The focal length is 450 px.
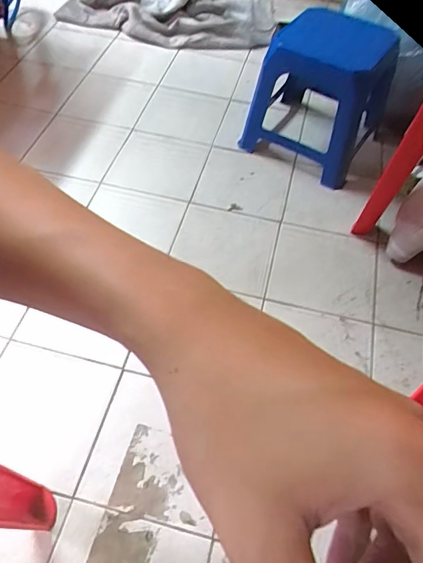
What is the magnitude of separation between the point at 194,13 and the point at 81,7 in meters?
0.337

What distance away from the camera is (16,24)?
49.10 inches

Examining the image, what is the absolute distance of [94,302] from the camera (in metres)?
0.168

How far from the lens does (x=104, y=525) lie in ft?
1.979

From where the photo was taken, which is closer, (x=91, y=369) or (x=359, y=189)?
(x=91, y=369)

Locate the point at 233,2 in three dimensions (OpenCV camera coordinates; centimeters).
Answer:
(5.7, -71.5, 115.4)

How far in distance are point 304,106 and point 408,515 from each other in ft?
3.456

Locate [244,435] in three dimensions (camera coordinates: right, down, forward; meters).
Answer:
(0.010, 0.047, 0.137)

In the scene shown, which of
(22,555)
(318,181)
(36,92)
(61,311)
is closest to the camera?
(61,311)

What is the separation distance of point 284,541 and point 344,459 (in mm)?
31

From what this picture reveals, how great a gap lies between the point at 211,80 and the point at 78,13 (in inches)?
19.40

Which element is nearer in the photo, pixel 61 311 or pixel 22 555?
pixel 61 311

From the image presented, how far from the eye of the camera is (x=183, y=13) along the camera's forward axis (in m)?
1.167

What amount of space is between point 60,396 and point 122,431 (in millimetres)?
141

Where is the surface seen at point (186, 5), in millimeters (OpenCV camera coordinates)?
(-66, -726, 1182)

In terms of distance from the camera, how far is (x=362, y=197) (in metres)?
0.930

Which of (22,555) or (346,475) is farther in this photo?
(22,555)

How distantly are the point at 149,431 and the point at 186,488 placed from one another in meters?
0.098

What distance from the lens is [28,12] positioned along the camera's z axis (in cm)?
124.6

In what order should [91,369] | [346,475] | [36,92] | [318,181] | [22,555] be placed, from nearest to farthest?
[346,475]
[22,555]
[91,369]
[318,181]
[36,92]

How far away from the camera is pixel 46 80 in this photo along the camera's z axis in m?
1.109

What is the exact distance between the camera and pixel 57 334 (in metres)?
0.742

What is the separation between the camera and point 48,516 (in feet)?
1.966
